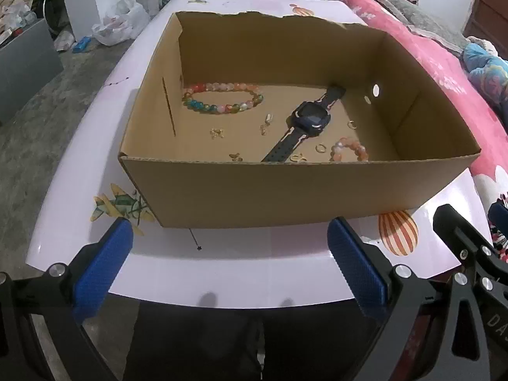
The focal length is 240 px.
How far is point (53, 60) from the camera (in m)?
1.13
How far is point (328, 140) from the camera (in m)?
0.27
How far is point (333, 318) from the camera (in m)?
0.16
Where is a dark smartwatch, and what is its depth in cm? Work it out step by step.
Position in the image: (309, 120)
Edge pixels: (291, 115), (317, 136)
Span in the image = sqrt((317 - 291)^2 + (136 - 115)^2) = 33 px
True span ≈ 4.0 cm
Distance from the camera = focal length * true span / span in the image = 240 * 4.0 / 33 = 29.1 cm
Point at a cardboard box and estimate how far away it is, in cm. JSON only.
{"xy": [419, 143], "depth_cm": 22.1}
